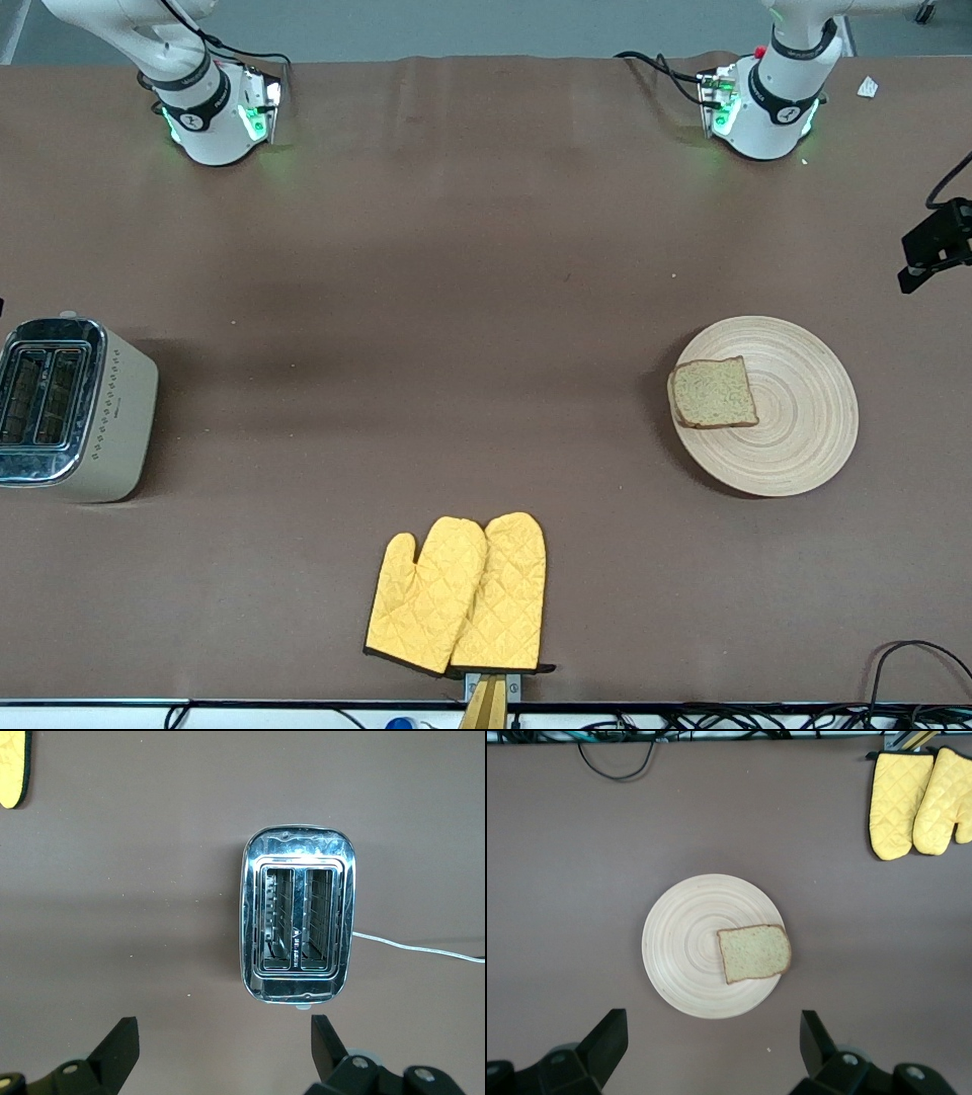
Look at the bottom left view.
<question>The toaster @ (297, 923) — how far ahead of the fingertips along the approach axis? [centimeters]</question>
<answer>about 24 cm</answer>
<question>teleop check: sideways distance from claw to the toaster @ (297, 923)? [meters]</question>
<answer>0.09 m right</answer>
